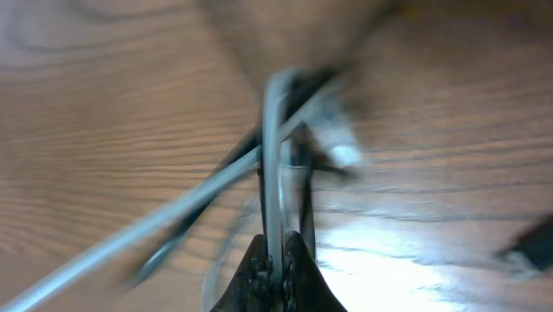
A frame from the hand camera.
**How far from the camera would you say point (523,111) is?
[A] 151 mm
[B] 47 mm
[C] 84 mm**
[A]

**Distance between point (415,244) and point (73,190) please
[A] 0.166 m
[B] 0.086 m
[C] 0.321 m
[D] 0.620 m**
[C]

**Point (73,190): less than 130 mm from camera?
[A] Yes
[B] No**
[B]

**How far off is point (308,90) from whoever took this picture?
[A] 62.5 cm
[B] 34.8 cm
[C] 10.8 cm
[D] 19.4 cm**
[D]

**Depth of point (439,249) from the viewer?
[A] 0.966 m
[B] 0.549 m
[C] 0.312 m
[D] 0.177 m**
[D]

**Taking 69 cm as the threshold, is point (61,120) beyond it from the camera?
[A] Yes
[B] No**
[B]

